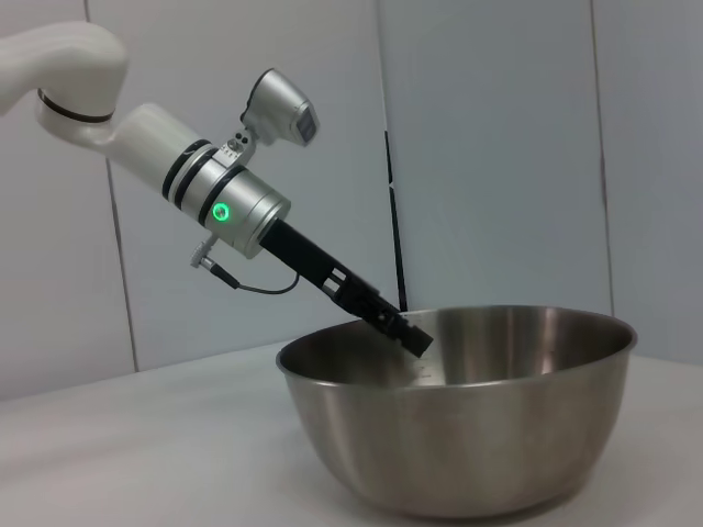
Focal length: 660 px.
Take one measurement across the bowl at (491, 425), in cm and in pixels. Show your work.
True span ≈ 17.5 cm
Opposite edges: (302, 422), (619, 403)
Span in the image = √((619 − 302)² + (422 − 403)²) = 318 px
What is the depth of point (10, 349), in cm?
75.1
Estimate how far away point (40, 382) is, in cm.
76.9
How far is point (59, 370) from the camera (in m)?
0.781
